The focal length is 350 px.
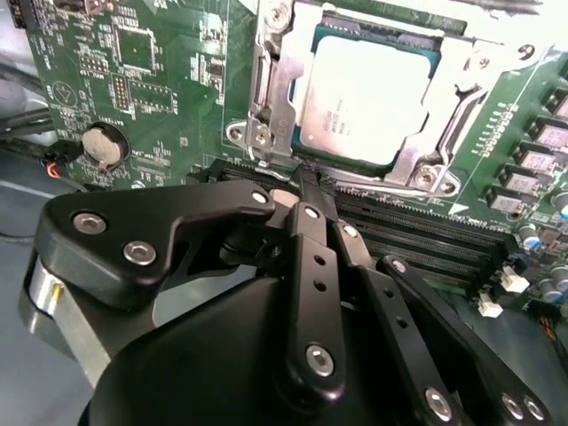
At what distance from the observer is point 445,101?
12.3 cm

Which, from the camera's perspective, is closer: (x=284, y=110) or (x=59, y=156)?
(x=284, y=110)

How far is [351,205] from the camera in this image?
0.543 ft

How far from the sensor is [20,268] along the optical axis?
164 millimetres

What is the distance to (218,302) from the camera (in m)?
0.07

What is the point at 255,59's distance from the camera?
0.13 m

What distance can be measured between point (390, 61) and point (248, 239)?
0.08 m

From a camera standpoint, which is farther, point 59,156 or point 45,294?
point 59,156

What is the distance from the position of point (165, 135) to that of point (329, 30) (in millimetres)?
90

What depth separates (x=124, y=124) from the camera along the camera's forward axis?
16.7 cm

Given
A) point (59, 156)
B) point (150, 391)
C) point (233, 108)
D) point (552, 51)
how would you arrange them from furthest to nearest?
point (59, 156)
point (233, 108)
point (552, 51)
point (150, 391)

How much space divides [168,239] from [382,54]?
9.1 cm

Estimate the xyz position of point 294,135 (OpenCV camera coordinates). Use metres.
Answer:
(0.005, -0.031, 0.143)

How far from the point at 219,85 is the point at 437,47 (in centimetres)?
8.2

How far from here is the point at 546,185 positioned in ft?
0.46

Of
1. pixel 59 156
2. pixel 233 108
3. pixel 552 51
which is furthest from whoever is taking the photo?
pixel 59 156

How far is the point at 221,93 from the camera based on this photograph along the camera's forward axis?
14.6 centimetres

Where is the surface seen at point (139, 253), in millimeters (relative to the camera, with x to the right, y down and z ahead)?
(-29, 9, 71)

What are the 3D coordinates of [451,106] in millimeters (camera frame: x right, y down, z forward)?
(60, -37, 124)

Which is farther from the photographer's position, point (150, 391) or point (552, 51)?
point (552, 51)

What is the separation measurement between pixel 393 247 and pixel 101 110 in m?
0.15

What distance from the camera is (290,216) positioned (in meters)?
0.11
